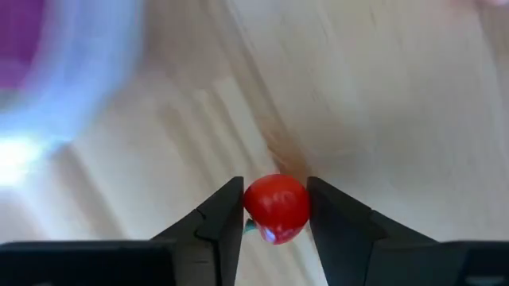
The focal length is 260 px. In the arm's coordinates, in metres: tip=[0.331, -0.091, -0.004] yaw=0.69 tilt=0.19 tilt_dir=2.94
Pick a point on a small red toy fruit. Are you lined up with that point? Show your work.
Small red toy fruit: pixel (277, 208)
Going straight down, the gripper lands at: (280, 190)
Gap right in the image ≈ 0.000 m
Gap up in the image ≈ 0.000 m
Image right, in the arm's axes = (cos(yaw), sin(yaw)) = (cos(0.69), sin(0.69)) = (0.771, 0.637)
Image up, in the arm's axes = (-sin(yaw), cos(yaw)) = (-0.637, 0.771)
Move = gap right * image right + gap up * image up = 0.000 * (0.771, 0.637) + 0.000 * (-0.637, 0.771) = (0.000, 0.000) m
Goal = tip + move = (0.331, -0.091) + (0.000, 0.000) = (0.331, -0.091) m
Length of the move = sqrt(0.000^2 + 0.000^2) = 0.000 m
Lined up (within 0.02 m)? 0.000 < 0.02, so yes
